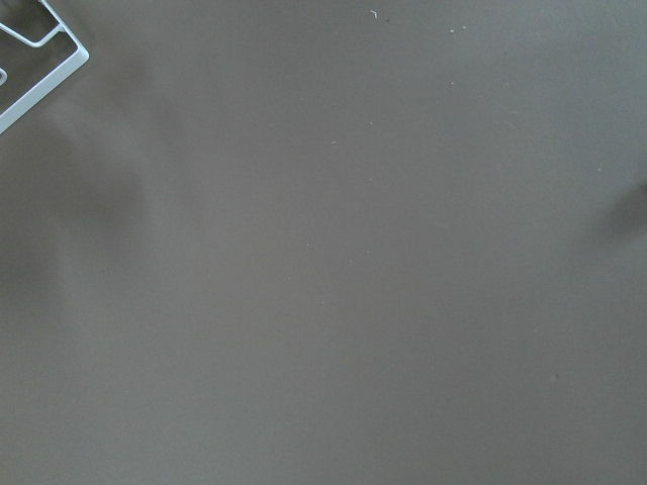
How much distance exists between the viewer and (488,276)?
345mm

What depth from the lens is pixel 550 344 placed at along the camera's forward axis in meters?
0.339

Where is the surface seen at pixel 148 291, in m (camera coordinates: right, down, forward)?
(-0.132, 0.035, 0.354)

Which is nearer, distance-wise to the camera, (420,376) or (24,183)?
(420,376)

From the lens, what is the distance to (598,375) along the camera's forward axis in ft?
1.103

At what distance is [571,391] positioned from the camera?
33.6 cm

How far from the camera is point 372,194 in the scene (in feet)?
1.158

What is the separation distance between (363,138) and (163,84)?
0.162 metres

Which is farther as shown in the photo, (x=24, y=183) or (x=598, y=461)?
(x=24, y=183)

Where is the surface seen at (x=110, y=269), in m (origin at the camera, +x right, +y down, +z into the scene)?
(-0.161, 0.018, 0.356)

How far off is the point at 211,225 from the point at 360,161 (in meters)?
0.123

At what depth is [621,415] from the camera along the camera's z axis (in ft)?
1.094

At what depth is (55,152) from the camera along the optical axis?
0.365 meters

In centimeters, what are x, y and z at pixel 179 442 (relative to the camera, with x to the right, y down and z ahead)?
(-10.6, 14.4, 34.4)

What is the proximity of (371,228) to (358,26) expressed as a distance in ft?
0.518

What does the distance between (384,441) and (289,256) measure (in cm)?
15.0

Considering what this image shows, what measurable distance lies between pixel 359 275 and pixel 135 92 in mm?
224

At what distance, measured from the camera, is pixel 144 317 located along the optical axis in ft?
1.155

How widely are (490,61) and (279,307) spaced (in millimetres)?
246

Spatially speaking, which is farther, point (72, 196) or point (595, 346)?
point (72, 196)

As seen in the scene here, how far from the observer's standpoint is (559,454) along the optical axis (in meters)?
0.333
